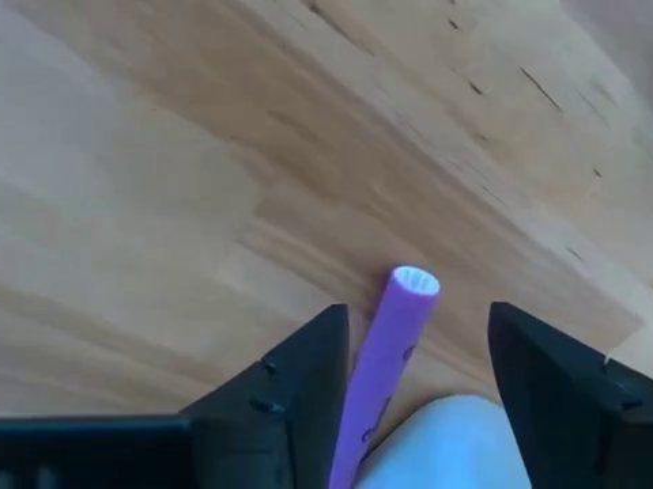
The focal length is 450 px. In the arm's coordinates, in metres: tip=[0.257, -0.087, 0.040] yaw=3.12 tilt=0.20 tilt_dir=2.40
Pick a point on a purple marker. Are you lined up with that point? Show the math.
Purple marker: pixel (408, 300)
Going straight down, the gripper lands at: (389, 230)
Gap right in the picture ~ 0.004 m
Gap up in the picture ~ -0.021 m
Picture right, in the arm's axes = (cos(yaw), sin(yaw)) = (cos(3.12), sin(3.12)) = (-1.000, 0.022)
Picture up, in the arm's axes = (-sin(yaw), cos(yaw)) = (-0.022, -1.000)
Move = gap right * picture right + gap up * picture up = 0.004 * (-1.000, 0.022) + (-0.021) * (-0.022, -1.000) = (-0.004, 0.021) m
Target = tip + move = (0.257, -0.087) + (-0.004, 0.021) = (0.253, -0.066) m
Distance to move = sqrt((-0.004)**2 + 0.021**2) = 0.021 m
Lined up (within 0.02 m)? 0.021 >= 0.02, so no
